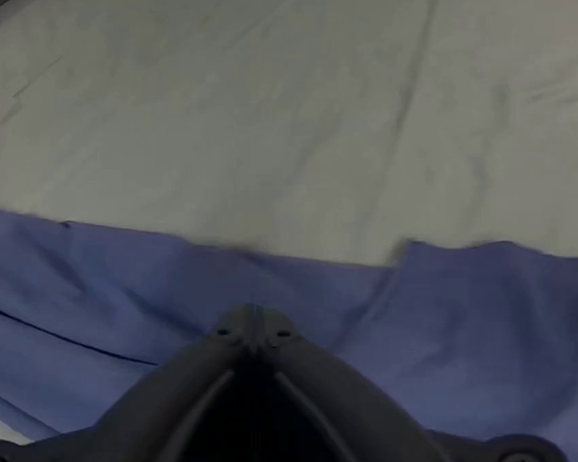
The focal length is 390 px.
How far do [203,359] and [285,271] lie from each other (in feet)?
0.58

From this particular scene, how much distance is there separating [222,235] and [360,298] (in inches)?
4.22

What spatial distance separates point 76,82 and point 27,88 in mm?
89

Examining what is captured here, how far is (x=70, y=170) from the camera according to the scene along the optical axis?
329 mm

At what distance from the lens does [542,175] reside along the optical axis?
0.29m

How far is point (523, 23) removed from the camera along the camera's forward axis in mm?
425

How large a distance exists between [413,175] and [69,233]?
27.5 centimetres

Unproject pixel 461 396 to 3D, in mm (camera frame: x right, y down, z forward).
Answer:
(97, 96, 198)

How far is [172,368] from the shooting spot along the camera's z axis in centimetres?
7.6

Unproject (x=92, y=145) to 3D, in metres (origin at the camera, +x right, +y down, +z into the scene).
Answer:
(-0.195, -0.080, 0.345)

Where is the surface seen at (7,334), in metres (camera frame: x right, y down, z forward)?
(-0.183, 0.079, 0.213)

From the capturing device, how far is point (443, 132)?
321mm

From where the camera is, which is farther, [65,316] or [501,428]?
[65,316]

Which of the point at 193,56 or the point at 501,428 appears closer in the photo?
the point at 501,428

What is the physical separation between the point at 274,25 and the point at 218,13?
0.330ft

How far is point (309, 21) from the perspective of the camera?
1.471 feet

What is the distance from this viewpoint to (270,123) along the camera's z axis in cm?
34.3

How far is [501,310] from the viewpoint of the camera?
225 millimetres

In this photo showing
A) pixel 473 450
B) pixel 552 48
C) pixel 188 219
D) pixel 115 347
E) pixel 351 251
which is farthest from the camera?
pixel 552 48

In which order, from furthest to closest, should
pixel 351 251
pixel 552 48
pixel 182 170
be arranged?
pixel 552 48 > pixel 182 170 > pixel 351 251

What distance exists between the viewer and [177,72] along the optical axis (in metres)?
0.41

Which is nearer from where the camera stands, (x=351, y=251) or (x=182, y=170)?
(x=351, y=251)

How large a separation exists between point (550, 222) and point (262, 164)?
237mm
